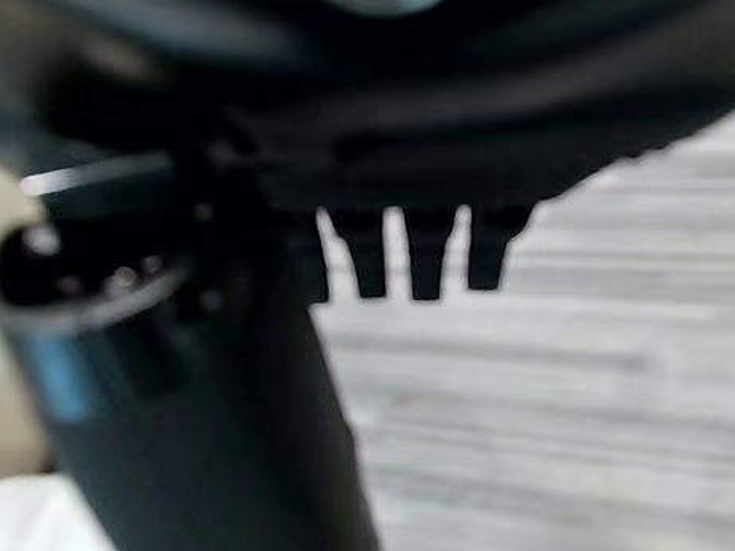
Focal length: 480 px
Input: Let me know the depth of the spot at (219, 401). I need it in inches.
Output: About 2.8 in.
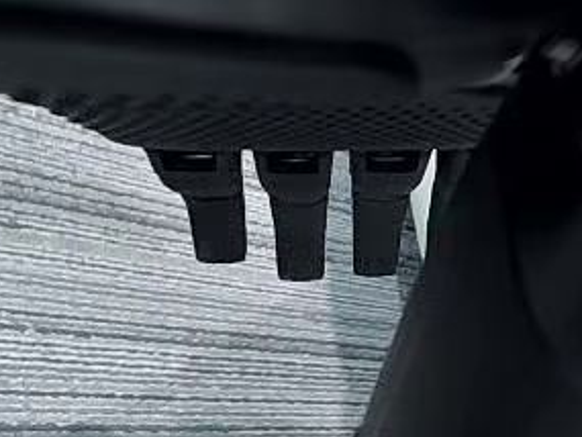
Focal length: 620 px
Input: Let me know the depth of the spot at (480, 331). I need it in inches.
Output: About 2.7 in.
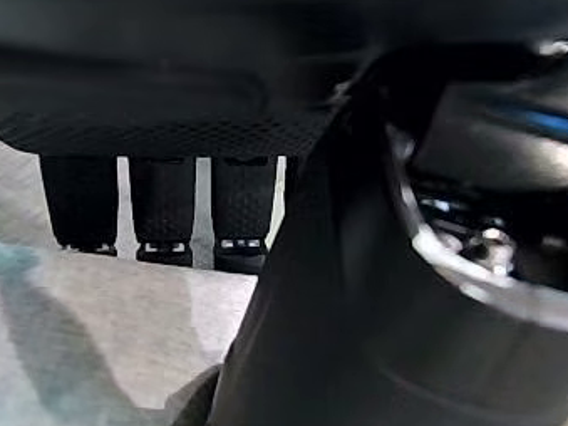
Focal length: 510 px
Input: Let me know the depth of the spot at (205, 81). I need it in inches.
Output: About 2.5 in.
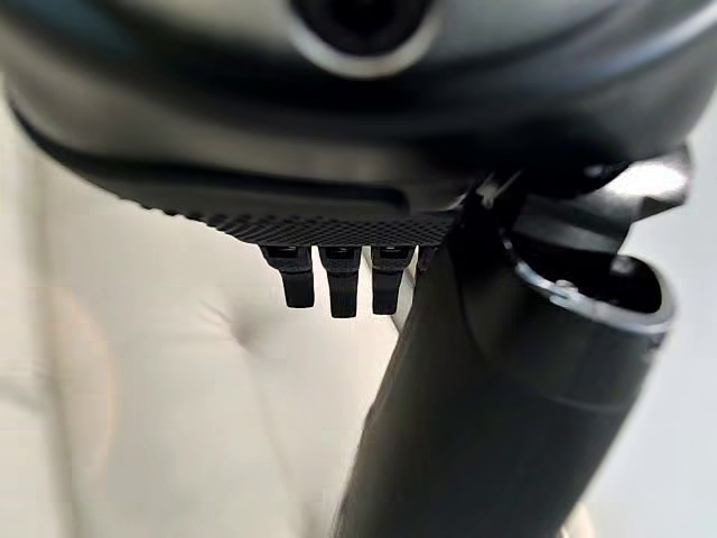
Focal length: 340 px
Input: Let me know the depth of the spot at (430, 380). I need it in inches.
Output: About 2.8 in.
